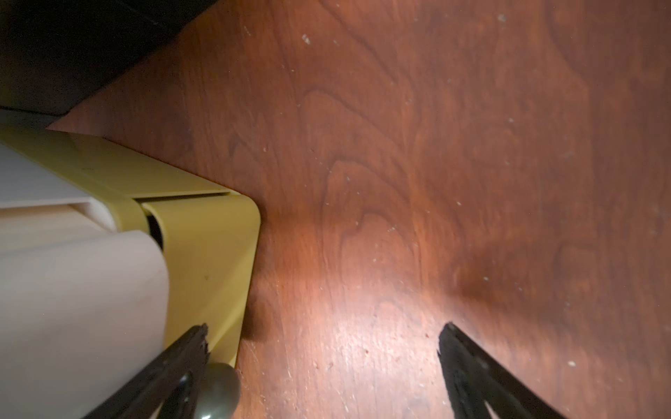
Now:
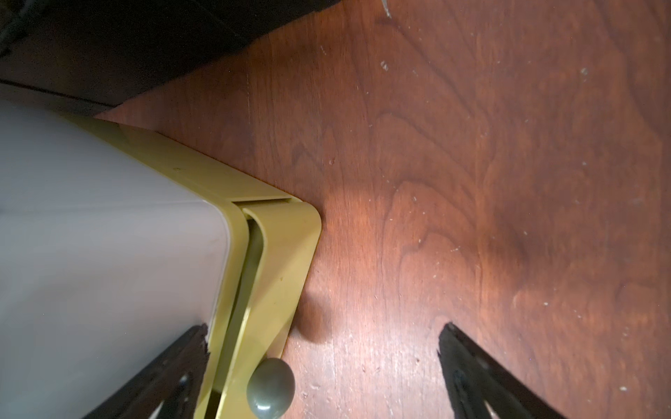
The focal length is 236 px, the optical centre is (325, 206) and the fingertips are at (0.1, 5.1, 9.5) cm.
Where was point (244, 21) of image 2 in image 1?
[162, 8]
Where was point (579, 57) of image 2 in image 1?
[496, 3]
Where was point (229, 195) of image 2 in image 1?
[136, 190]
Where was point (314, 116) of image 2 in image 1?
[245, 102]
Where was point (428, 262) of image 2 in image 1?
[367, 246]
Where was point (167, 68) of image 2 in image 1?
[99, 70]
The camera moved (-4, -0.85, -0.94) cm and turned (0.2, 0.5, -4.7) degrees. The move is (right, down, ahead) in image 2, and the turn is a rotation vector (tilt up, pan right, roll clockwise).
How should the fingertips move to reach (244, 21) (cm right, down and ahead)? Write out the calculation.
In image 1: (162, 8)
Lens distortion: small
Corrected for the turn = (162, 8) rotated by (-0.2, -0.5, 4.7) degrees = (176, -5)
Shift in x = 176 - 244 = -68 px
Pixels from centre = 176 - 325 = -149 px
Depth = (focal length · move right - pixels from centre · move ahead) / shift = (236 · (-4) - (-149) · (-0.94)) / (-68) = (-944 - 140.06) / (-68) = -1084.06 / (-68) = 15.9 cm
Right of the camera ≈ -5.5 cm
Down from the camera ≈ -11.6 cm
From the fingertips = (right, down, depth) - fingertips = (-5.5, -11.6, 15.9) - (0.1, 5.1, 9.5) = (-5.6, -16.7, 6.4) cm
Between the fingers? no
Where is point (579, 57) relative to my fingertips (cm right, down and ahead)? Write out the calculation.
In image 1: (496, 3)
Lens distortion: small
Corrected for the turn = (496, 3) rotated by (-0.2, -0.5, 4.7) degrees = (508, 20)
Shift in x = 508 - 579 = -71 px
Pixels from centre = 508 - 325 = 183 px
Depth = (focal length · move right - pixels from centre · move ahead) / shift = (236 · (-4) - 183 · (-0.94)) / (-71) = (-944 - (-172.02)) / (-71) = -771.98 / (-71) = 10.9 cm
Right of the camera ≈ 11.9 cm
Down from the camera ≈ -6.4 cm
From the fingertips = (right, down, depth) - fingertips = (11.9, -6.4, 10.9) - (0.1, 5.1, 9.5) = (11.8, -11.5, 1.4) cm
Between the fingers? no
